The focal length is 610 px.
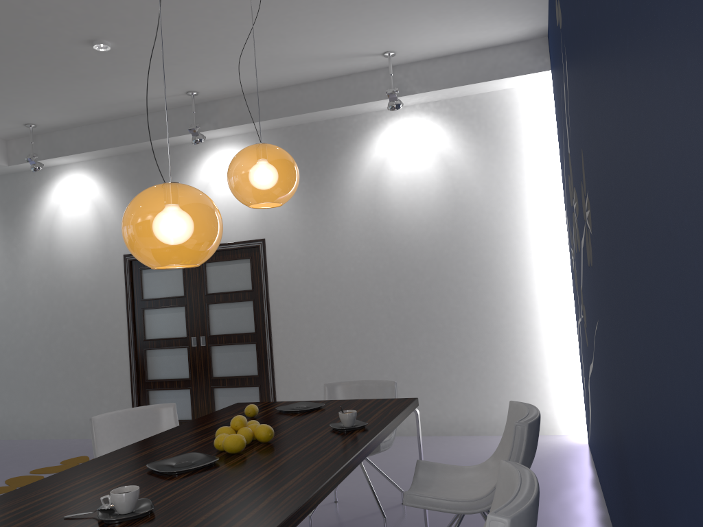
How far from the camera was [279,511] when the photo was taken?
171 centimetres

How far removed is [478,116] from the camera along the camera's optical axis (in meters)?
5.76

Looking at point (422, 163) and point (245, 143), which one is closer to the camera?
point (422, 163)

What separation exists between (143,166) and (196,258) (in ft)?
16.8

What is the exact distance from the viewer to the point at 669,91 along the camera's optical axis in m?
1.08

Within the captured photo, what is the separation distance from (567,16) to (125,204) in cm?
532

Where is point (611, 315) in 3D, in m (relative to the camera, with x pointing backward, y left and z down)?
(-2.38, -1.01, 0.21)

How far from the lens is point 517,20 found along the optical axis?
16.2 feet

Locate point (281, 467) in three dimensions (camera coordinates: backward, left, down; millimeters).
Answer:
(-2165, 250, 726)

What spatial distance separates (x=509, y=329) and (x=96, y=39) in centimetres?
423

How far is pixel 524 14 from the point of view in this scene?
190 inches

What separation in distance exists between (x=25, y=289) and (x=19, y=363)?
889 millimetres

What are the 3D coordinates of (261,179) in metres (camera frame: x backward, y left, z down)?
(-2.87, 0.43, -0.40)

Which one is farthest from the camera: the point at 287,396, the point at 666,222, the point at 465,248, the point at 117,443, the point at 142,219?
the point at 287,396

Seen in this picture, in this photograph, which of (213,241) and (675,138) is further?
(213,241)

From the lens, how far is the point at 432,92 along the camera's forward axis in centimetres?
562

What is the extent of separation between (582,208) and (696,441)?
2332 mm

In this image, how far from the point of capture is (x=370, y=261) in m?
6.02

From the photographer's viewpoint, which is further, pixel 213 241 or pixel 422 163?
pixel 422 163

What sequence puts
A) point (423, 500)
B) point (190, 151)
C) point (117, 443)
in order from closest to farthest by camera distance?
point (423, 500), point (117, 443), point (190, 151)

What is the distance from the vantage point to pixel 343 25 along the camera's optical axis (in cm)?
478

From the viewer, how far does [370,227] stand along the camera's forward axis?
604 cm

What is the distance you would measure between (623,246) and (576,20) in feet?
4.16
